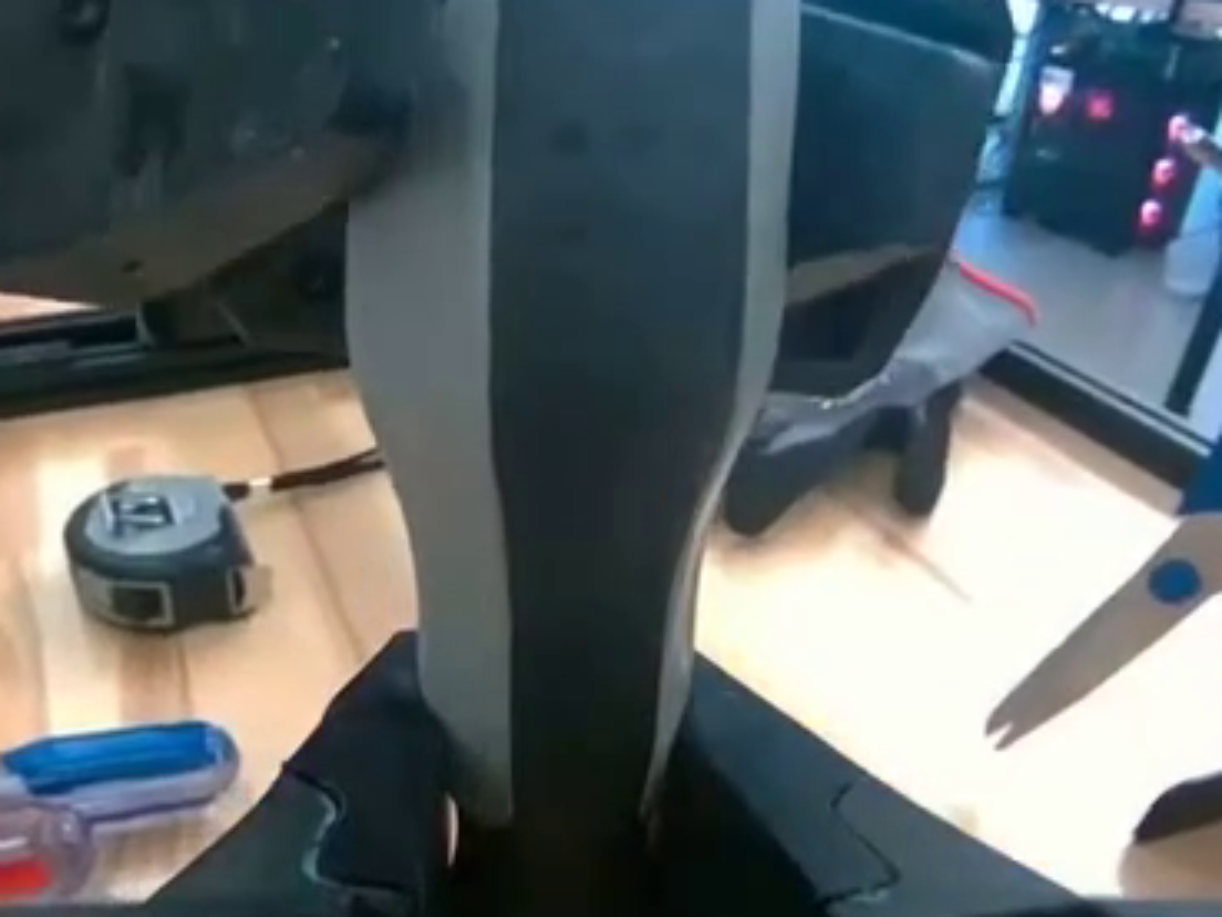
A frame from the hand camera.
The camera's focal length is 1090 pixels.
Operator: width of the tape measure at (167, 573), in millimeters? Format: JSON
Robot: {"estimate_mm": 58}
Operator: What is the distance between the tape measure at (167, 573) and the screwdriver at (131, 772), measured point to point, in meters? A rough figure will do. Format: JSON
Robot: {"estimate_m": 0.08}
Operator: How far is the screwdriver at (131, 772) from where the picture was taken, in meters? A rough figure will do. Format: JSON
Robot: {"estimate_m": 0.29}
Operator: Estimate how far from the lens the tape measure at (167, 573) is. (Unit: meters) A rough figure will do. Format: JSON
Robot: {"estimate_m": 0.36}
